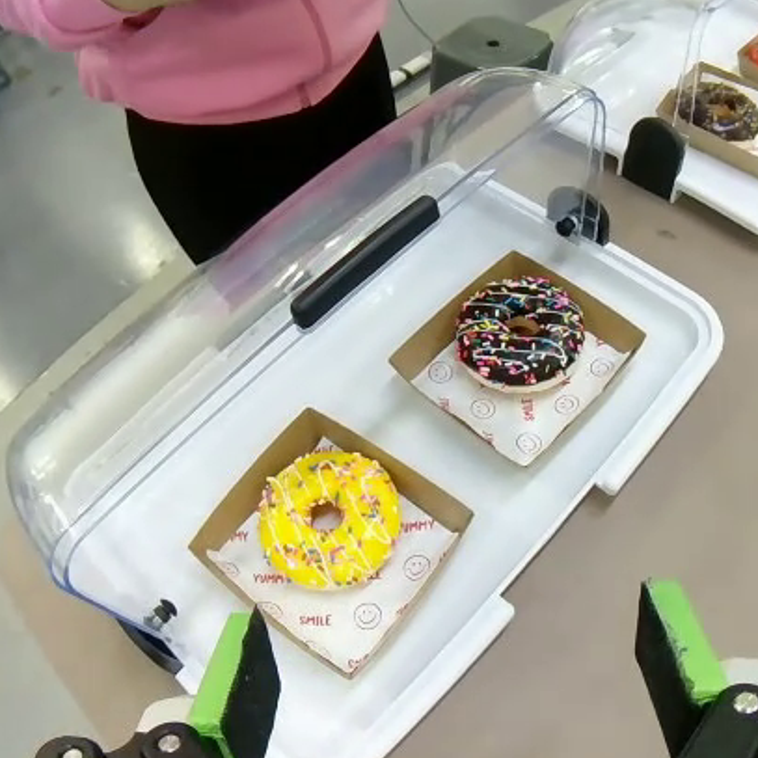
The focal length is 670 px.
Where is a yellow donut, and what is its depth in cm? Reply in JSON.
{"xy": [338, 557], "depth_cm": 40.6}
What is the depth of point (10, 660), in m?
1.278
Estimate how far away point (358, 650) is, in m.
0.406
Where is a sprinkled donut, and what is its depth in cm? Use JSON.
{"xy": [520, 328], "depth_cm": 48.0}
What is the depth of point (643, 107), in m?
0.631
